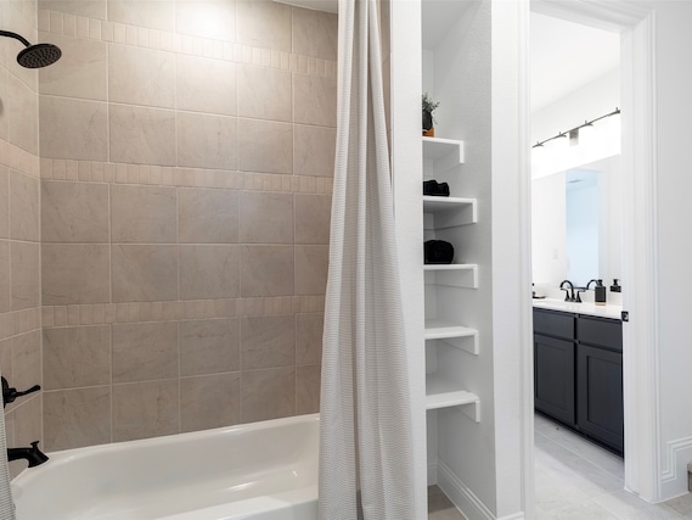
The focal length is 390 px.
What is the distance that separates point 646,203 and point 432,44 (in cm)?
134

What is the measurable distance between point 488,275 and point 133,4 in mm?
2033

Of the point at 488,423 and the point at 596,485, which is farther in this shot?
the point at 596,485

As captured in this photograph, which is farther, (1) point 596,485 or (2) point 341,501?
(1) point 596,485

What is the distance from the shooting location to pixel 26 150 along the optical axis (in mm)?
1651

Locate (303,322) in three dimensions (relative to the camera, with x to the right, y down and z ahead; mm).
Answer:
(-231, 342, 2138)

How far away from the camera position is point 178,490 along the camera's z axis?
185 centimetres

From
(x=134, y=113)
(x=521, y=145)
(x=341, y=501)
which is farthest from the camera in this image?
(x=134, y=113)

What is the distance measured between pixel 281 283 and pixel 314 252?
0.80ft

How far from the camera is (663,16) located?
187 centimetres

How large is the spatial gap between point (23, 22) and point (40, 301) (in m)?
1.16

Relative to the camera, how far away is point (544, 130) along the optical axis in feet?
11.4

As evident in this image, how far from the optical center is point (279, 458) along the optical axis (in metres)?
2.02

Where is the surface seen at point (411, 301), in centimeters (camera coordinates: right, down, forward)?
(26, 16, 148)

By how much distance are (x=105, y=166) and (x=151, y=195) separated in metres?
0.22

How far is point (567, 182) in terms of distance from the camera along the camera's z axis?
3.15m

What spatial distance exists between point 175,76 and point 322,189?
2.93 feet

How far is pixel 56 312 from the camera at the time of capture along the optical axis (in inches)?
69.6

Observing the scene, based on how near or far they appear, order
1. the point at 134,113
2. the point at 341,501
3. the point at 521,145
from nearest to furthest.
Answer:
the point at 341,501 → the point at 521,145 → the point at 134,113

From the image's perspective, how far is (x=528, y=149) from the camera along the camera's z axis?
1.57 meters

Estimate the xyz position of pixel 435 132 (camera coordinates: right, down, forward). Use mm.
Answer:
(468, -661, 1973)

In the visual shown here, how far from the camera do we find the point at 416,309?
4.89ft
